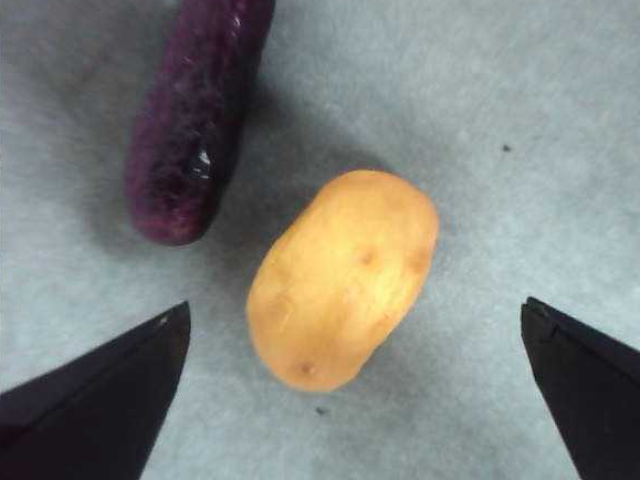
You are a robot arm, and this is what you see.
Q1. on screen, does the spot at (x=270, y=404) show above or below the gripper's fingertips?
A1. The spot at (x=270, y=404) appears below the gripper's fingertips in the 2D image.

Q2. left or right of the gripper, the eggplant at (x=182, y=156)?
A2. To reach the eggplant at (x=182, y=156), the hand has to go left.

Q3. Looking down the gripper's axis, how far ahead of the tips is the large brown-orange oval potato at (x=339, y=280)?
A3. Ignoring sideways offset, the large brown-orange oval potato at (x=339, y=280) is ahead of the fingertips along the tool axis by 4.7 cm.

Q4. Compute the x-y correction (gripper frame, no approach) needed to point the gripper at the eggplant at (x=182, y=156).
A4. The sideways and vertical offset from the gripper's axis to the eggplant at (x=182, y=156) is 7.0 cm left and 2.3 cm up.

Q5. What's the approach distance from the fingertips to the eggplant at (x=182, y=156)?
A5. Ignoring sideways offset, the eggplant at (x=182, y=156) is ahead of the fingertips along the tool axis by 8.5 cm.

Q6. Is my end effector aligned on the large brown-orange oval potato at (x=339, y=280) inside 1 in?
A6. Yep.

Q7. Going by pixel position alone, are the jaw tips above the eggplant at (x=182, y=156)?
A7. Nope.

